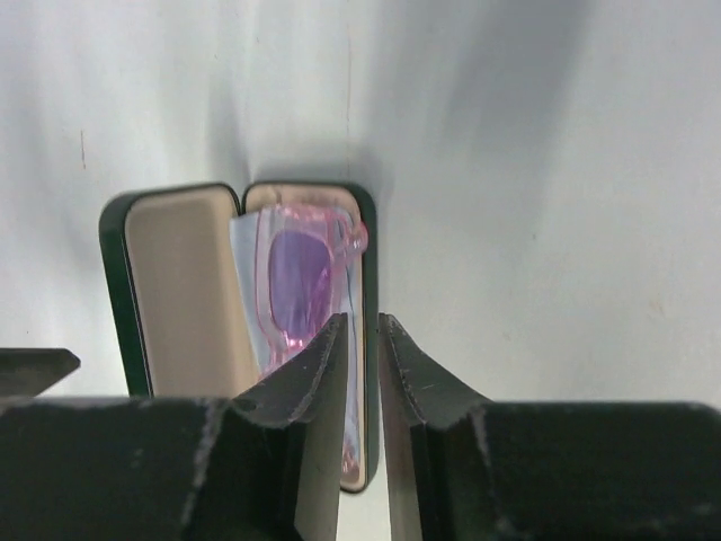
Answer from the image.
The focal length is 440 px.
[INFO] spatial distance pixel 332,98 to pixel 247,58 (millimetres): 53
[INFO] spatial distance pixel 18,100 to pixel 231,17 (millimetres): 213
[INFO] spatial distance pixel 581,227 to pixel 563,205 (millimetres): 10
